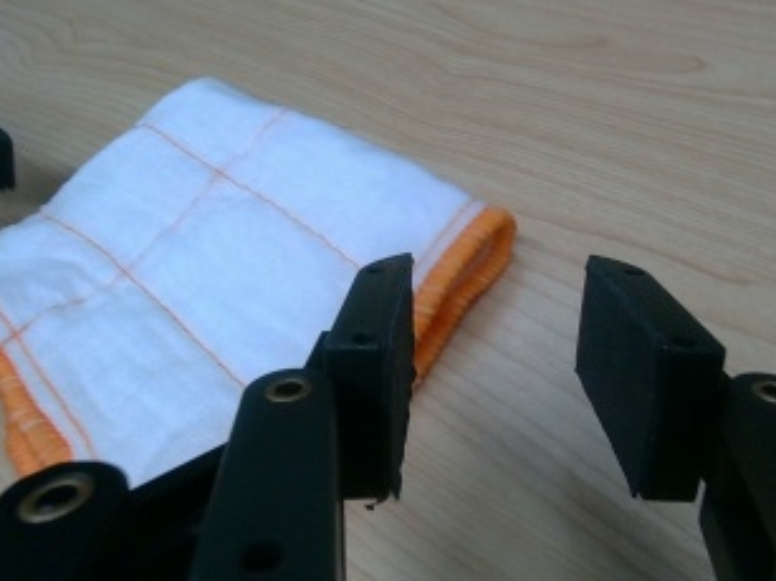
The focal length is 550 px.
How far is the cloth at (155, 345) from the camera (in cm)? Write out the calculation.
Physical span ~ 13.2 cm
Edges: (12, 459), (395, 158)
Span in pixels = sqrt((395 - 12)**2 + (459 - 158)**2) = 487 px
Distance from the camera = focal length * physical span / span in pixels = 550 * 13.2 / 487 = 14.9 cm
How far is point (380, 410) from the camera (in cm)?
7.4
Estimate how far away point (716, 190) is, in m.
0.176
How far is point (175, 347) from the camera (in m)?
0.153
